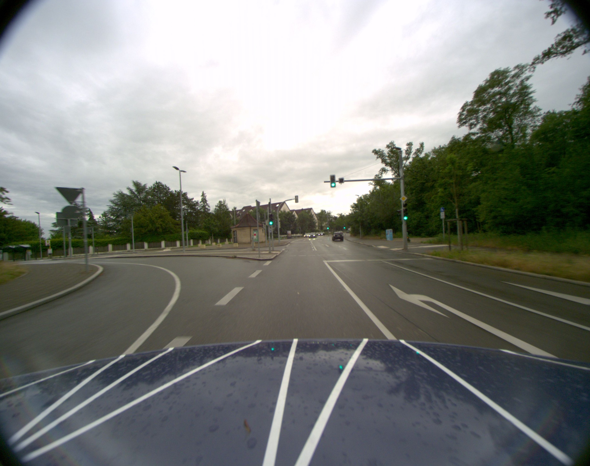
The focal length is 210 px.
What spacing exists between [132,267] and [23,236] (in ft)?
159

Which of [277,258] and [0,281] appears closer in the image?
[0,281]

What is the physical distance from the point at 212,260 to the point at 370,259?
10.4m

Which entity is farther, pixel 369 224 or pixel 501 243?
pixel 369 224

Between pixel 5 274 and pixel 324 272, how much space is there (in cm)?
1310

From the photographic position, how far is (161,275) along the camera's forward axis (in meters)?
9.11

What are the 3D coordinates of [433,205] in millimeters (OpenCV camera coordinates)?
(20620, -4466, 31173)

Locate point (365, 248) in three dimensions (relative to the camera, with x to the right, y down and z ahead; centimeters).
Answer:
(679, 126, 2015)

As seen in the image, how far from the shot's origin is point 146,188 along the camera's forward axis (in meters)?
49.5

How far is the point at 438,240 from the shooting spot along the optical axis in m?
18.5

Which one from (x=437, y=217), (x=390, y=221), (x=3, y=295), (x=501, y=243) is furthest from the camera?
(x=390, y=221)

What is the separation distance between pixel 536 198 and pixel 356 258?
35.3 feet

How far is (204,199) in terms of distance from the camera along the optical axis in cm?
5093

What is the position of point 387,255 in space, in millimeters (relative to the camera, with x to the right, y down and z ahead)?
(6065, 1370, 13769)

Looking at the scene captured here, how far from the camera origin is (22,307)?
4.87 meters

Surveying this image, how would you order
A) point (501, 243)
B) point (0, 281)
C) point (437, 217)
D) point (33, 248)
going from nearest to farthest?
1. point (0, 281)
2. point (501, 243)
3. point (437, 217)
4. point (33, 248)

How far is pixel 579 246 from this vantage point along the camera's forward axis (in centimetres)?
943

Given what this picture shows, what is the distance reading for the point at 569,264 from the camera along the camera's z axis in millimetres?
6166

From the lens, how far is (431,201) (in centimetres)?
3486

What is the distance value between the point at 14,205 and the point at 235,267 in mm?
18972

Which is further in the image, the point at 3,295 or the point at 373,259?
the point at 373,259

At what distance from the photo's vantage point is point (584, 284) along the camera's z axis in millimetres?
5467

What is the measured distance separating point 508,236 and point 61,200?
931 inches
